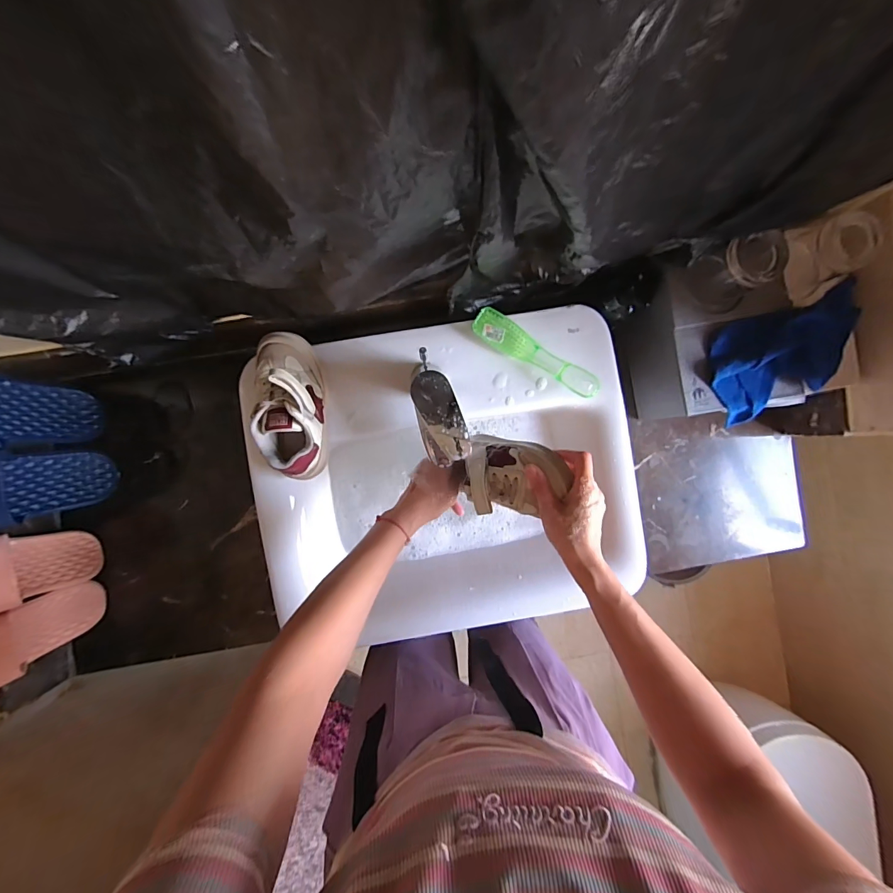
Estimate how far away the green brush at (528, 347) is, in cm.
55.7
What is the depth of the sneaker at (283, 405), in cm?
52.1
